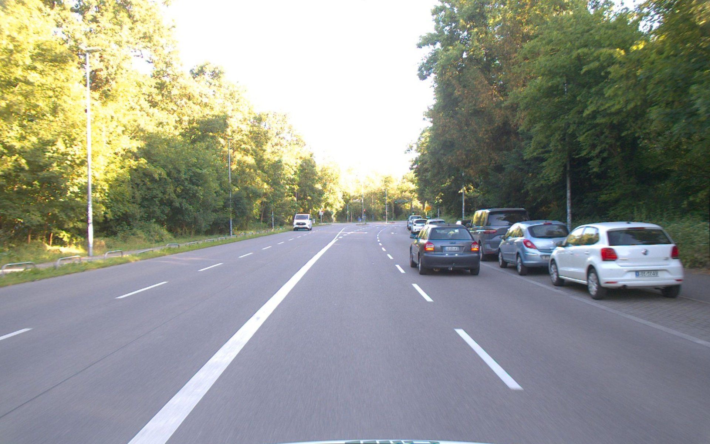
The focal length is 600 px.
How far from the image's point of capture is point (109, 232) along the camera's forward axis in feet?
121

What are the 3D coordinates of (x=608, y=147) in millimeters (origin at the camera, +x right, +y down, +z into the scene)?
(8734, -2380, 21026)

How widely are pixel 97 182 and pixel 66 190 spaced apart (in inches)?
53.8

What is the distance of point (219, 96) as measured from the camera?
54.1m

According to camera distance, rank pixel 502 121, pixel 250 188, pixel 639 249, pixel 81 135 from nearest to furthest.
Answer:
pixel 639 249, pixel 81 135, pixel 502 121, pixel 250 188

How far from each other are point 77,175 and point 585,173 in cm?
2217

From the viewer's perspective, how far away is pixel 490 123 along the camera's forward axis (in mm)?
35721

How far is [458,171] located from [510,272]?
2325 centimetres

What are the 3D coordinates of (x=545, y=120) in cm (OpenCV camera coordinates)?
(753, -380, 2429)

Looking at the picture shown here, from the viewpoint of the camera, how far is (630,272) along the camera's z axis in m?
11.4

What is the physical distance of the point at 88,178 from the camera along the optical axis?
29.5 metres

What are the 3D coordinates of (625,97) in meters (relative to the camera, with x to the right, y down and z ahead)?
(7.75, -3.37, 17.52)

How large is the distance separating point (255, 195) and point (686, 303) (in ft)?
166

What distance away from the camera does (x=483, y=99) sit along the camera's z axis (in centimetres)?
3432

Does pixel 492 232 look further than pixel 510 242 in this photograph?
Yes

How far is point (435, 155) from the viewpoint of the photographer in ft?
133

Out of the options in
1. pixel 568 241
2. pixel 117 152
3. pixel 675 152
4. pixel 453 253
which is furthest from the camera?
pixel 117 152

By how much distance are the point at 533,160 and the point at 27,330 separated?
2274 cm

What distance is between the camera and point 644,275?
1125 cm

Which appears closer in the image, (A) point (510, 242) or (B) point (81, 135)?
(A) point (510, 242)

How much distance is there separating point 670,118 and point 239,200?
146 ft

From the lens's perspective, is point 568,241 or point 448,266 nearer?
point 568,241

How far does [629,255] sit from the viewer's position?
1060cm
